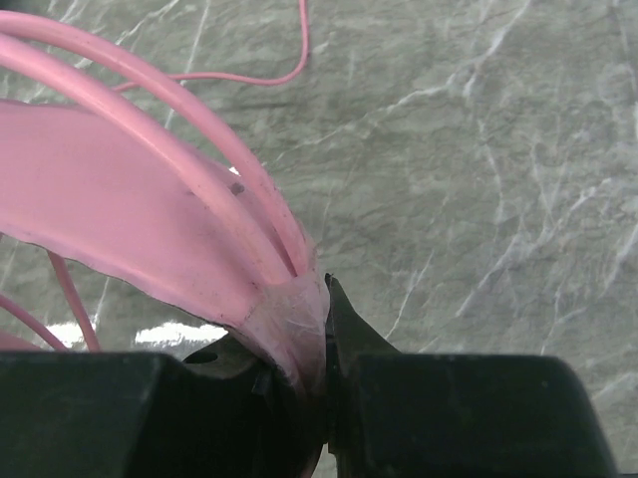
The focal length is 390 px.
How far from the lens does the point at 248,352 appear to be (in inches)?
3.15

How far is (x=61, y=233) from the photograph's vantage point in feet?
0.230

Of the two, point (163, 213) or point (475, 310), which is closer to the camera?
point (163, 213)

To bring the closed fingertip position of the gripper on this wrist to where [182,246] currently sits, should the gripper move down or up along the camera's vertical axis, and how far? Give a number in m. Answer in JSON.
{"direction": "up", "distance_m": 0.017}

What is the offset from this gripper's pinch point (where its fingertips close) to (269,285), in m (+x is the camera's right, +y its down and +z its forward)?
(-0.007, -0.008, -0.067)

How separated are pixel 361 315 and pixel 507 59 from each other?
23.8 cm

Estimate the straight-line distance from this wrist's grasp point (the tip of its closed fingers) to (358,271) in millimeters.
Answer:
170

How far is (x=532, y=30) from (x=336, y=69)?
162mm

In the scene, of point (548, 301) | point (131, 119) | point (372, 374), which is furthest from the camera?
point (548, 301)

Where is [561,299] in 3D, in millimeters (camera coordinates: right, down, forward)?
(195, 52, 321)

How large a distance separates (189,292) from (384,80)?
28.3cm

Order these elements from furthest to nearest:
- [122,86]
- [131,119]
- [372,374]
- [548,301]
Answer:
[548,301], [122,86], [131,119], [372,374]

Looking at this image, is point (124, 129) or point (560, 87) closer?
point (124, 129)

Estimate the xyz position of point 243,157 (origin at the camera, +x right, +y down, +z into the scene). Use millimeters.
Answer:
(-18, -17, 85)

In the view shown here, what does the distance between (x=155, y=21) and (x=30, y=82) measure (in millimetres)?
108

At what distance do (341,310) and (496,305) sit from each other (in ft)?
0.837

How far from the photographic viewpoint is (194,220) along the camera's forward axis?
0.262ft

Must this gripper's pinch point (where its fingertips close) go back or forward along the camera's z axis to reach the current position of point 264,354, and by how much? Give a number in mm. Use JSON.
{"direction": "back", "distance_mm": 72}

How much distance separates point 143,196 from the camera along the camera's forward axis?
79 millimetres

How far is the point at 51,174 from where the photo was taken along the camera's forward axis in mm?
77

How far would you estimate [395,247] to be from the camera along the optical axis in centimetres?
31.7

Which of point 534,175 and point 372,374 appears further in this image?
point 534,175

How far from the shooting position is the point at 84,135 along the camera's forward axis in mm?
84

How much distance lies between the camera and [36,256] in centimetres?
31.0

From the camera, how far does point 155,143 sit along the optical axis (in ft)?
0.236

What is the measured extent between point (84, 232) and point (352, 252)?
0.253 meters

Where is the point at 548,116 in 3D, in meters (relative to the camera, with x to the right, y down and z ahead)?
(0.181, -0.098, 0.316)
